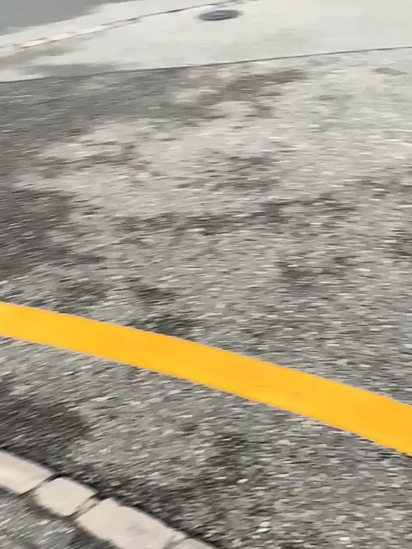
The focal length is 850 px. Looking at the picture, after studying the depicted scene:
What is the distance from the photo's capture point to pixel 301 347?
2285 mm

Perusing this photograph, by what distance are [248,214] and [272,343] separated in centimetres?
85

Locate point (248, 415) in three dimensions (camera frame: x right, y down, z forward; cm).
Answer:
(10, 34, 206)

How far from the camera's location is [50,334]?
245cm

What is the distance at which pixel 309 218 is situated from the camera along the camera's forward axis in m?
2.99

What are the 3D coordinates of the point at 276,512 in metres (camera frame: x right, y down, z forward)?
(0.15, 0.49, 1.76)

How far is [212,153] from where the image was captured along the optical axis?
363cm

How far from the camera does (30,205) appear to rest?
10.9ft

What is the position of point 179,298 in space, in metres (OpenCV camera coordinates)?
(-0.08, 0.07, 2.58)

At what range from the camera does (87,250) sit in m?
2.93

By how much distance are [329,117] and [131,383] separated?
208 centimetres

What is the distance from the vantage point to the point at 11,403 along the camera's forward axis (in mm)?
2173

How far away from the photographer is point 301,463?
1.89 m

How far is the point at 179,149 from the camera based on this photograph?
3707 millimetres
